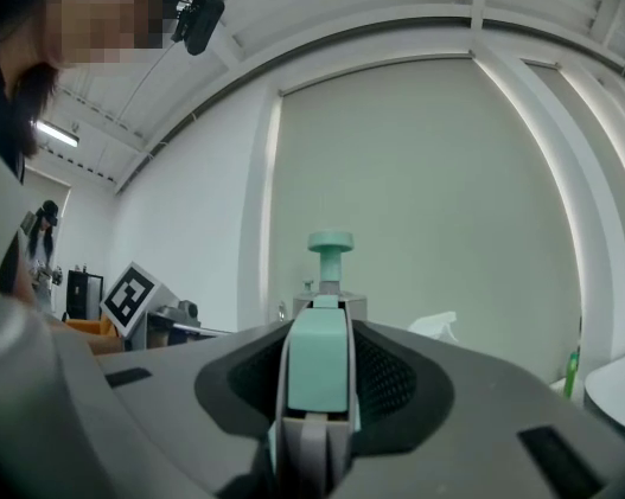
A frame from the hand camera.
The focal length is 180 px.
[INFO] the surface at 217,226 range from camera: 868 millimetres
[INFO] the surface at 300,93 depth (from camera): 1087 millimetres
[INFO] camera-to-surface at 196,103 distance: 1260 millimetres
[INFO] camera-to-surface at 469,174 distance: 587 millimetres
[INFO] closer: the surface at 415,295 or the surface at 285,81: the surface at 415,295
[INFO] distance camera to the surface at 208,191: 979 millimetres
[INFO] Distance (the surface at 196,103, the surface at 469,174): 2249 millimetres
